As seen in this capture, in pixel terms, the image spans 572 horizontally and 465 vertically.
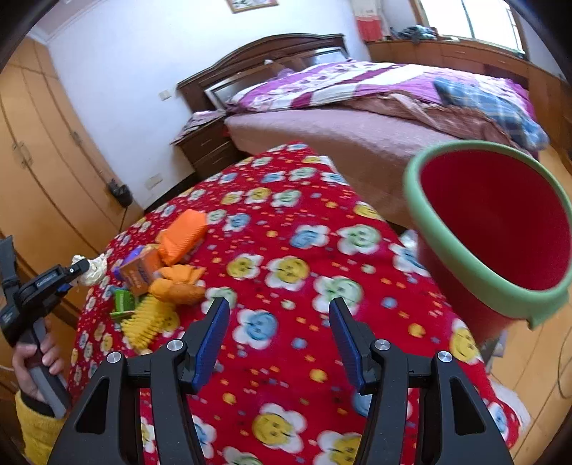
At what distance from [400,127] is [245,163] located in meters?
0.485

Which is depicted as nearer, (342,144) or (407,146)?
(407,146)

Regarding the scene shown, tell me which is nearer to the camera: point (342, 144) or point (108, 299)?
point (108, 299)

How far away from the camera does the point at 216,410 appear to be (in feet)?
0.440

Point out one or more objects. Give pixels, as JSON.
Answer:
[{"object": "red bin", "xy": [493, 222]}, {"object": "purple-and-white quilt", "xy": [343, 83]}]

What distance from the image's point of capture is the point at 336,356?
0.135 meters

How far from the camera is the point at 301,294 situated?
18.1 cm

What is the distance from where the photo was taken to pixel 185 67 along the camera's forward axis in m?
1.371

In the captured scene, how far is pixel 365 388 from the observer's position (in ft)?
0.202

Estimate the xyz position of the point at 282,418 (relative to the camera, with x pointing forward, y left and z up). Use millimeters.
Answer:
(117, -1, -119)

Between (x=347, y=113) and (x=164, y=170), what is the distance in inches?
67.72

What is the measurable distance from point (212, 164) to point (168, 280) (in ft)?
5.583

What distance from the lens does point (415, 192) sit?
0.561ft

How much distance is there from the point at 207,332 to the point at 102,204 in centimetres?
151.9

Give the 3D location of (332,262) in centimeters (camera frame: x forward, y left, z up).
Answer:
(19.1, -4.5, -1.5)

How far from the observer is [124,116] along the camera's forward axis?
4.357ft

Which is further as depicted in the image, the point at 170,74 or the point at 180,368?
the point at 170,74

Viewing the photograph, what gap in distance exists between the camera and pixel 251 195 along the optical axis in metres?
0.325
